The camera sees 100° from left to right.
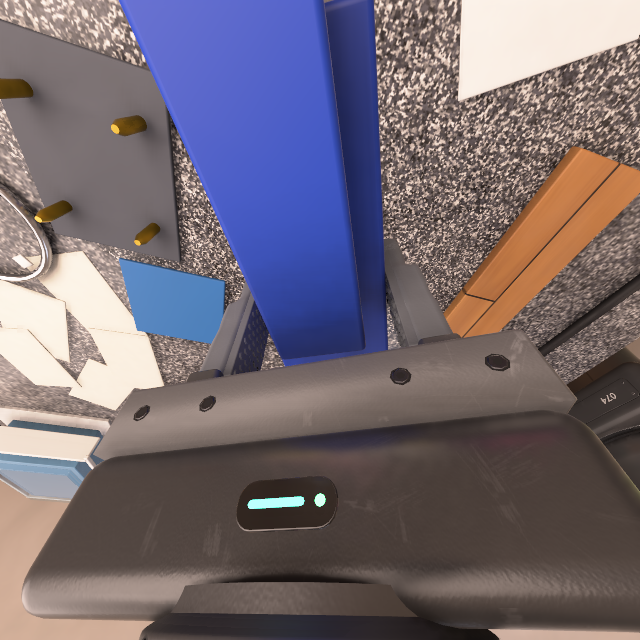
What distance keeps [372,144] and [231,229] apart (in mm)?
51

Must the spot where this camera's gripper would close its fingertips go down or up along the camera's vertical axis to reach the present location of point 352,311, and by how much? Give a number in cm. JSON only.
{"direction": "down", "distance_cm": 2.6}

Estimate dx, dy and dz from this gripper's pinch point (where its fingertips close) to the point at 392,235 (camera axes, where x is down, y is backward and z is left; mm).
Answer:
(-71, -161, -84)

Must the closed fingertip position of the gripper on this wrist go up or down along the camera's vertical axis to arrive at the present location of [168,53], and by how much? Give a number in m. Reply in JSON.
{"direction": "up", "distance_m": 0.021}

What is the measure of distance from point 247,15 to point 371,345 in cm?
12.3

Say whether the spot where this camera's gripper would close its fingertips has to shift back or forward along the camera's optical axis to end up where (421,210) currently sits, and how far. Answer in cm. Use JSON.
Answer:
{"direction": "forward", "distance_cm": 14.2}

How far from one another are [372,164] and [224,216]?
0.164 ft

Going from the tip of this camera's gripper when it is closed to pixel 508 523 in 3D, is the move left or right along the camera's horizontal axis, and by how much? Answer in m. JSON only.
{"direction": "right", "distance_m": 0.026}

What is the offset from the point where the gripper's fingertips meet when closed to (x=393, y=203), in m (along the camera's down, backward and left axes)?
(-0.098, -0.137, -0.078)

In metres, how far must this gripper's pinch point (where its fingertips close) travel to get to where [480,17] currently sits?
0.23

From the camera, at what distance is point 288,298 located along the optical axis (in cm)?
8.7

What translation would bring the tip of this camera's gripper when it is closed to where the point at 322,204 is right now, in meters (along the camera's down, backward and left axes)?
(-0.001, 0.085, 0.001)

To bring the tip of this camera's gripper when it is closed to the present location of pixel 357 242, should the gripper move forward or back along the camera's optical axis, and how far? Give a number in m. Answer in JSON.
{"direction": "back", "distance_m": 0.049}

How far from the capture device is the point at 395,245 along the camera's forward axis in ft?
0.43

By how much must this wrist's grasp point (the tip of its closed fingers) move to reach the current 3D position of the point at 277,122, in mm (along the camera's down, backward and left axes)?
(-13, 96, 10)

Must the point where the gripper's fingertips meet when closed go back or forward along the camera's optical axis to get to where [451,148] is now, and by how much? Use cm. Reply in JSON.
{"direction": "forward", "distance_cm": 10.3}

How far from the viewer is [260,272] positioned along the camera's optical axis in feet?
0.27

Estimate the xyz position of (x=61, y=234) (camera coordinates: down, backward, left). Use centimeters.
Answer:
(-10.0, -31.2, 30.2)

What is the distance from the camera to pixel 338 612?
35 mm

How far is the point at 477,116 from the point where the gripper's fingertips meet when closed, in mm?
224
